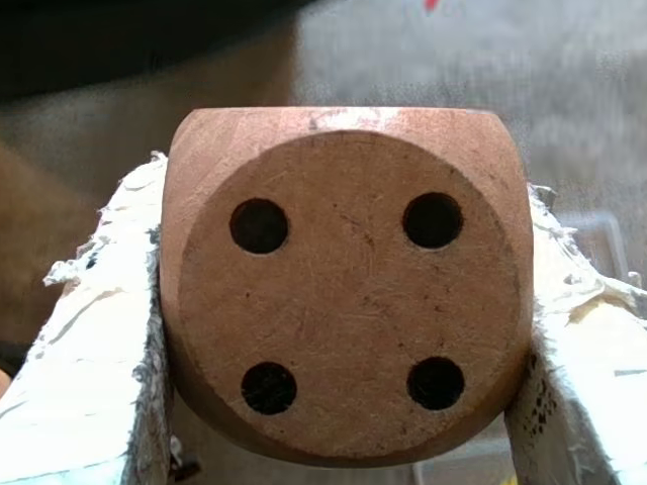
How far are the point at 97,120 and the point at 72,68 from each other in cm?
44.9

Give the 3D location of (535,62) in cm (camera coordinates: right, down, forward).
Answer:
(25.5, -21.9, 80.2)

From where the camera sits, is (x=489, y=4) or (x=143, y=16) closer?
(x=143, y=16)

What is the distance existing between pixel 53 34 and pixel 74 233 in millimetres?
440

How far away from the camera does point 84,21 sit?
1.075 feet

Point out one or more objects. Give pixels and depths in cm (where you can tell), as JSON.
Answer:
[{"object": "beige die", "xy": [345, 286]}, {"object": "carpet", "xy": [635, 107], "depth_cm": 80.5}]

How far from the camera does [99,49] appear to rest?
1.072 feet

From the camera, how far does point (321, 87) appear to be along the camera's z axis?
30.52 inches

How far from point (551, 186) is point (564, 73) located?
0.14m

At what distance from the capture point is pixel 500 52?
0.80 metres

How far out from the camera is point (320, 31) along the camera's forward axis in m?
0.79

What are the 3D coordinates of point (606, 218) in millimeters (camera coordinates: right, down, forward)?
(326, -28, 779)

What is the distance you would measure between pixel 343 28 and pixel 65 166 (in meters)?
0.37

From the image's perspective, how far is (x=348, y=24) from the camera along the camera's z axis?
0.79 metres

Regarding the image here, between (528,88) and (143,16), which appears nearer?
(143,16)

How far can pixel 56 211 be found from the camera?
730mm

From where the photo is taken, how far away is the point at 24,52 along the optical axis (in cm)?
32.3
